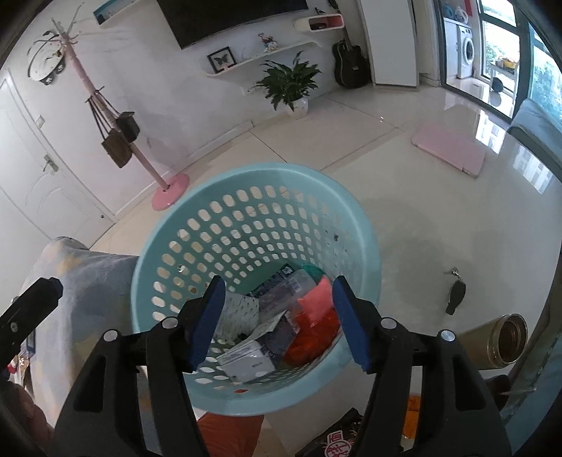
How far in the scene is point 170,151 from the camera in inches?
59.27

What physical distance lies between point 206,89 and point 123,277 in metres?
1.593

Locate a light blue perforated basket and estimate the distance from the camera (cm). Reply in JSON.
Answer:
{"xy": [211, 200], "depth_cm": 28.2}

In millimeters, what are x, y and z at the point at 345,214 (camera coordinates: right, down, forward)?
(58, -13, 189)

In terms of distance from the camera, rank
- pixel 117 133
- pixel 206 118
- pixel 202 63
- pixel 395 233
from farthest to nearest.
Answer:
pixel 206 118
pixel 202 63
pixel 117 133
pixel 395 233

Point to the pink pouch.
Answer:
[316, 302]

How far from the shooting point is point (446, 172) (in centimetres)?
44.7

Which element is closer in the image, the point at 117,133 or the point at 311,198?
the point at 311,198

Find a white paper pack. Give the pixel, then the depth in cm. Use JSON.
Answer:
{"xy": [248, 362], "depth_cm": 18.8}

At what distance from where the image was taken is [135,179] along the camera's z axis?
1474mm

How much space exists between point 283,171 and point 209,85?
155.4 centimetres

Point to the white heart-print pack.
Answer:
(239, 309)

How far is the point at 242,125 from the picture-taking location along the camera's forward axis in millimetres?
1642

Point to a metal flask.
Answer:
[506,339]

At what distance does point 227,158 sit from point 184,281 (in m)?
1.390

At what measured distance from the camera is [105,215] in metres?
1.504

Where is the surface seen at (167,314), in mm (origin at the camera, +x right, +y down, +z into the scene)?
(-138, 104, 222)

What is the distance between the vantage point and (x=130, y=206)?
158.6 centimetres

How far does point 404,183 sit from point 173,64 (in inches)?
62.78

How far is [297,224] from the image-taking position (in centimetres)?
29.9

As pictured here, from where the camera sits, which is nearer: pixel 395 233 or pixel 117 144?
pixel 395 233

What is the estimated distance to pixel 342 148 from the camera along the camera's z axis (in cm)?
122.0
